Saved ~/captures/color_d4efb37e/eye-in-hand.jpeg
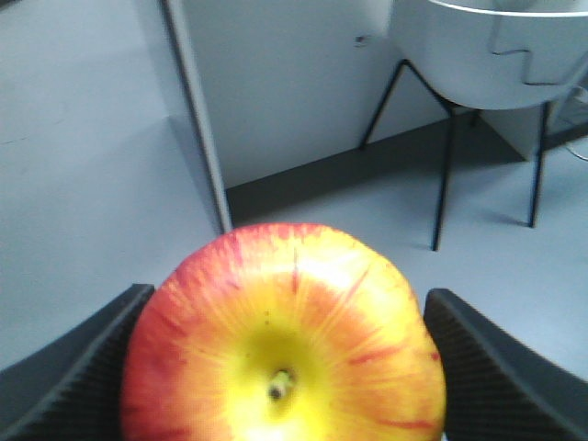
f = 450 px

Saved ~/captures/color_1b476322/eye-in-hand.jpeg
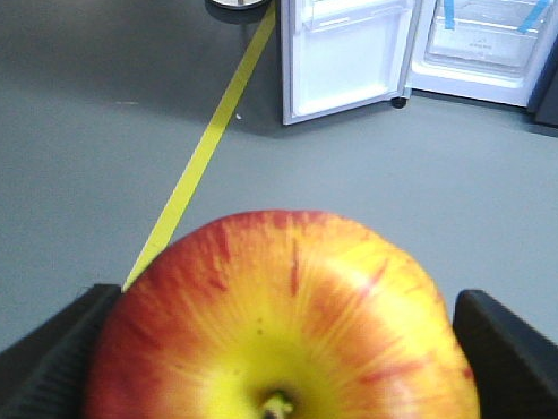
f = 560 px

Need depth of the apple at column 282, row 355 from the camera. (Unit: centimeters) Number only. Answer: 9
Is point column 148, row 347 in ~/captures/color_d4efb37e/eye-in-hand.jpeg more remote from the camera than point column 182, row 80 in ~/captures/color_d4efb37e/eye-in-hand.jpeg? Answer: No
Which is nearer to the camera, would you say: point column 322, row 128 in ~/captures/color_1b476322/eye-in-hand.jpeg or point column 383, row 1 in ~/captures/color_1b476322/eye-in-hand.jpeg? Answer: point column 383, row 1 in ~/captures/color_1b476322/eye-in-hand.jpeg
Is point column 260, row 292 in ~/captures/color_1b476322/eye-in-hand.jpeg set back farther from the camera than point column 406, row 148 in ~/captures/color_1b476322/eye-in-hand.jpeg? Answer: No
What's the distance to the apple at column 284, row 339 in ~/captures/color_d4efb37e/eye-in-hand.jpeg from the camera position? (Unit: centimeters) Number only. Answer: 10
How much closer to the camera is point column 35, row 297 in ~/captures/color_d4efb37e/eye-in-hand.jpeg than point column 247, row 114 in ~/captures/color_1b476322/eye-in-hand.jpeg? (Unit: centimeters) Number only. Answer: 35
